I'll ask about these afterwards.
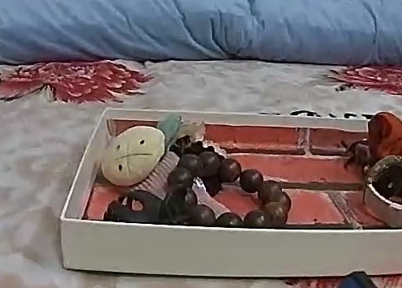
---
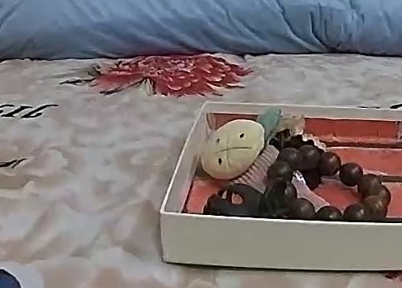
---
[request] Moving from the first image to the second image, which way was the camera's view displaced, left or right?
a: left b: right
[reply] a
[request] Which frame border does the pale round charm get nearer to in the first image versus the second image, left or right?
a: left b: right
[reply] a
